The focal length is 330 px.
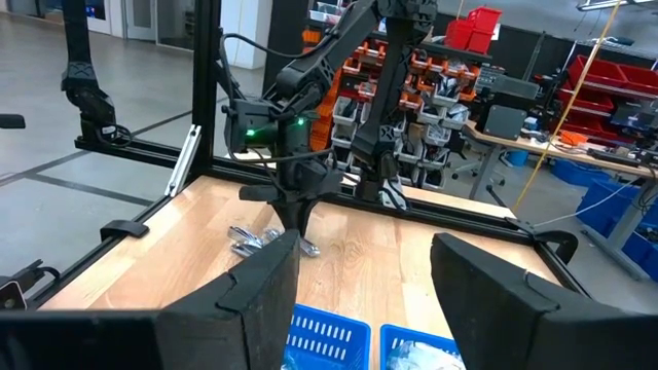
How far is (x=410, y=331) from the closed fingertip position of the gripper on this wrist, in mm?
284

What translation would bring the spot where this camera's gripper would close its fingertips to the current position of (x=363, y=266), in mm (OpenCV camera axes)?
(42, 110, 421)

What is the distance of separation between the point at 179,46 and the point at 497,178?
5.291 meters

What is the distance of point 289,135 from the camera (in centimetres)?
48.0

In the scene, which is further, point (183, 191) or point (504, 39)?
point (504, 39)

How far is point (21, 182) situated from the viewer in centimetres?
198.3

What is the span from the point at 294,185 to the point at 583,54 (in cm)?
458.5

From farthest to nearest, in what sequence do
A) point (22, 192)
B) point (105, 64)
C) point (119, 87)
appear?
point (105, 64) → point (119, 87) → point (22, 192)

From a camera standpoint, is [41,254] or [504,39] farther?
[504,39]

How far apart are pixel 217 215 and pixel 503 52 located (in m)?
4.399

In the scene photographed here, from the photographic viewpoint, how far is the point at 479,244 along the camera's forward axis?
65.5cm

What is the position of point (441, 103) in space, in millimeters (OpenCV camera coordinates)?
(683, -512, 2037)

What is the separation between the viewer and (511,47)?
392.6 centimetres

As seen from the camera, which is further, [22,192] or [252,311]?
[22,192]

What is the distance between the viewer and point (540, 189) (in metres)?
3.430

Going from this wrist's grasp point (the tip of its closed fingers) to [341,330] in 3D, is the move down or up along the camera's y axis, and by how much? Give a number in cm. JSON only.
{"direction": "down", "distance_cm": 13.5}

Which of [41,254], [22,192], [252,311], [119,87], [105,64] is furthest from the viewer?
[105,64]

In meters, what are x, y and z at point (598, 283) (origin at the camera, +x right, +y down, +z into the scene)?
(1.760, 0.635, 2.153)

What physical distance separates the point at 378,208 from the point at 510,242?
0.284 meters

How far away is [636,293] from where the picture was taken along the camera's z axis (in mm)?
2122

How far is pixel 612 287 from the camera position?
83.99 inches

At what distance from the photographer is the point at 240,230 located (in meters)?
0.538

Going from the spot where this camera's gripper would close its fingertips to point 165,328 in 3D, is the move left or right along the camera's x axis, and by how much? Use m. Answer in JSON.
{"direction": "left", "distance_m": 0.029}

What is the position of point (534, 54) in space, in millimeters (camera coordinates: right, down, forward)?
(2346, -1516, 3787)

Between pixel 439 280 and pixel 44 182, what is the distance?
2.645 m

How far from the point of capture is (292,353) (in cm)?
36.3

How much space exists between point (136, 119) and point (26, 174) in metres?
1.084
